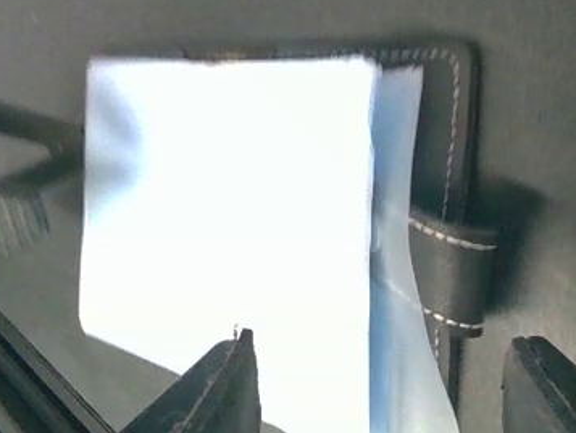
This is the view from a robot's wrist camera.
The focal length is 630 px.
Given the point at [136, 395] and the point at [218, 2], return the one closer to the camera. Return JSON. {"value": "point at [218, 2]"}
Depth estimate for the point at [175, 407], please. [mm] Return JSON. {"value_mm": 76}
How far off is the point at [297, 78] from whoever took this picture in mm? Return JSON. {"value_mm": 150}
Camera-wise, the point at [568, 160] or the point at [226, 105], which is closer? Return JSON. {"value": "point at [568, 160]"}
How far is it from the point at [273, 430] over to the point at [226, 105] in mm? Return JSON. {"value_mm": 95}
